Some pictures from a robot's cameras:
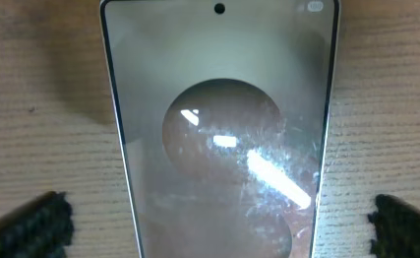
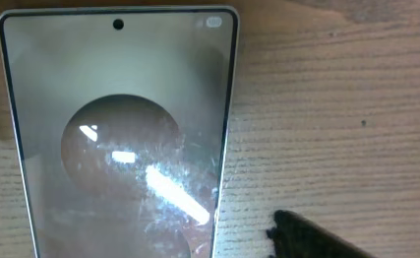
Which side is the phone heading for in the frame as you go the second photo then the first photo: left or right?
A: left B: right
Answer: B
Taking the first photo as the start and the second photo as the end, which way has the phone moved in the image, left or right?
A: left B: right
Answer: A
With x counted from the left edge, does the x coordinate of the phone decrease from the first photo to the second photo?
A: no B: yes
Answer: B
